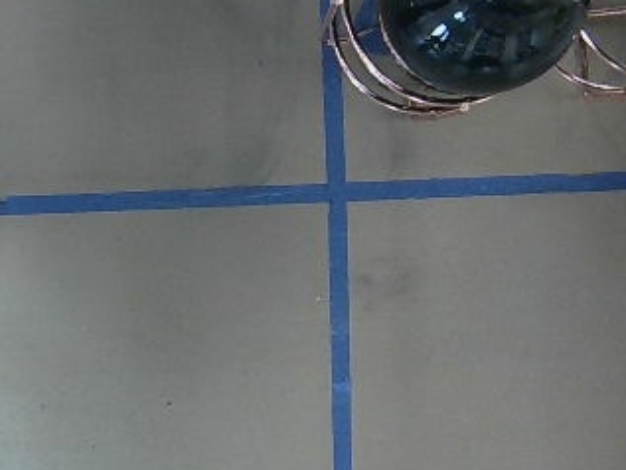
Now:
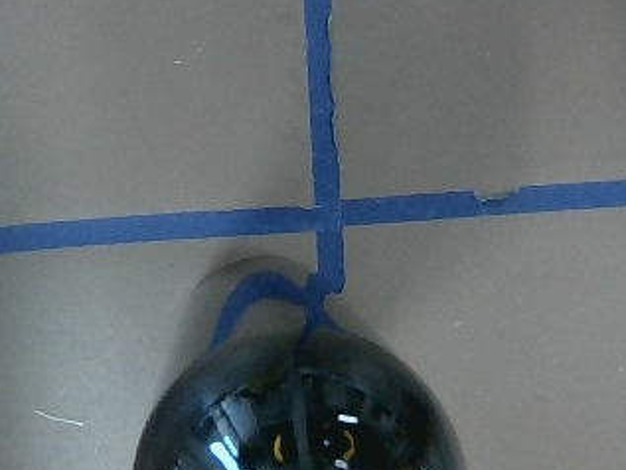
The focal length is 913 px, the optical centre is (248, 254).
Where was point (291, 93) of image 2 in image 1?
out of view
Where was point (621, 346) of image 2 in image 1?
[82, 313]
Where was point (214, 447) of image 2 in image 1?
out of view
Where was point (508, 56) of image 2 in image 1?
out of view
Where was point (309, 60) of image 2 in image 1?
out of view
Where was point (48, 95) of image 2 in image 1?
out of view
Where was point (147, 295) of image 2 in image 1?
out of view
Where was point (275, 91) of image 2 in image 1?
out of view
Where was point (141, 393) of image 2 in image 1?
out of view
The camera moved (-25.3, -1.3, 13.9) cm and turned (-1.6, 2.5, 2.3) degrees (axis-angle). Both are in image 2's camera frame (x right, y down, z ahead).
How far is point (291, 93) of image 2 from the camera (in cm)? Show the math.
Same point in image 1: out of view, so can't triangulate
Depth ≈ 33.5 cm
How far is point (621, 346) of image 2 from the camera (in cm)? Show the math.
Same point in image 1: (82, 313)
Lens distortion: small
With the camera's turn undone = (82, 313) rotated by (1.6, -2.5, -2.3) degrees = (43, 295)
Parallax in x = 43 − 621 = -578 px
Pixels from centre = 43 − 248 = -205 px
Depth = (focal length × move right − pixels from centre × move ahead) / parallax = (913 × (-25.3) − (-205) × 13.9) / (-578) = (-23098.9 − (-2849.5)) / (-578) = -20249.4 / (-578) = 35.0 cm
